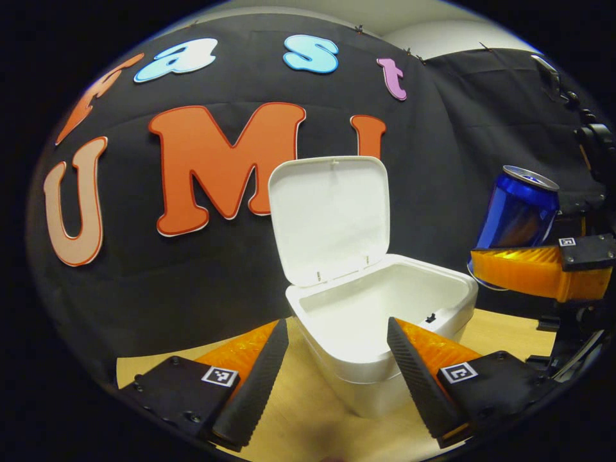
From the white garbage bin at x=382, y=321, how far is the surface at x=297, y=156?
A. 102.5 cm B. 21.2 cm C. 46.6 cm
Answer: C
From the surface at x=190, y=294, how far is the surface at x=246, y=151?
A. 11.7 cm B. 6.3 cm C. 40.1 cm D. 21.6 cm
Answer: C
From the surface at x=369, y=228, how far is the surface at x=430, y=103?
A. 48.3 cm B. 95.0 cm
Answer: B
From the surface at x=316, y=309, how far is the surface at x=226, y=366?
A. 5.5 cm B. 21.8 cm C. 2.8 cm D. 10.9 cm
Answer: B
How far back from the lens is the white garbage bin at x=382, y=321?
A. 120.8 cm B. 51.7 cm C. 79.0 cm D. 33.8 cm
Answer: D
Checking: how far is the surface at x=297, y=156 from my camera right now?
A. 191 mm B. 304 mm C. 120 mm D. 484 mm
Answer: D
